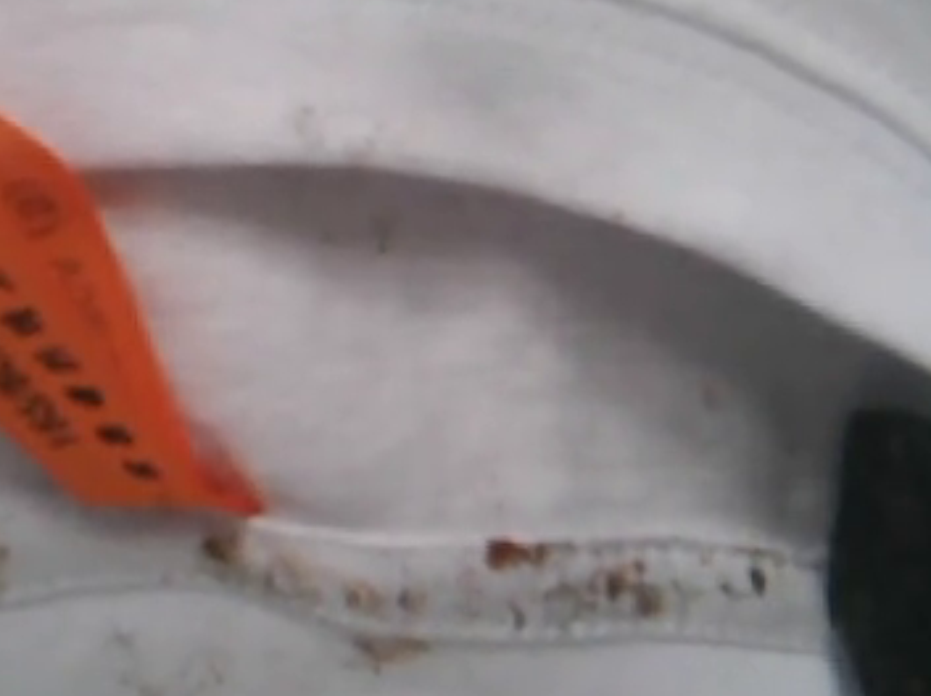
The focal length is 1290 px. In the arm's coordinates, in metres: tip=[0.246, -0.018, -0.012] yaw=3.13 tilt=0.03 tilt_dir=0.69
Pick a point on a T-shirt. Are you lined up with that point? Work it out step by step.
T-shirt: at (584, 35)
Going straight down, the gripper lands at: (330, 481)
Gap right in the image ≈ 0.021 m
Gap up in the image ≈ 0.043 m
Image right, in the arm's axes = (cos(yaw), sin(yaw)) = (cos(3.13), sin(3.13)) = (-1.000, 0.012)
Image up, in the arm's axes = (-sin(yaw), cos(yaw)) = (-0.012, -1.000)
Move = gap right × image right + gap up × image up = 0.021 × (-1.000, 0.012) + 0.043 × (-0.012, -1.000) = (-0.022, -0.043) m
Goal = tip + move = (0.246, -0.018) + (-0.022, -0.043) = (0.224, -0.061) m
Distance to move = √((-0.022)² + (-0.043)²) = 0.048 m
Lined up (within 0.02 m)? 0.048 ≥ 0.02, so no
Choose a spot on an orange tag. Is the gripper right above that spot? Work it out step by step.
Orange tag: at (3, 206)
Going straight down, the gripper lands at: (330, 481)
Gap right in the image ≈ -0.027 m
Gap up in the image ≈ 0.033 m
Image right, in the arm's axes = (cos(yaw), sin(yaw)) = (cos(3.13), sin(3.13)) = (-1.000, 0.012)
Image up, in the arm's axes = (-sin(yaw), cos(yaw)) = (-0.012, -1.000)
Move = gap right × image right + gap up × image up = -0.027 × (-1.000, 0.012) + 0.033 × (-0.012, -1.000) = (0.027, -0.033) m
Goal = tip + move = (0.246, -0.018) + (0.027, -0.033) = (0.273, -0.051) m
Distance to move = √(0.027² + (-0.033)²) = 0.043 m
Lined up (within 0.02 m)? 0.043 ≥ 0.02, so no
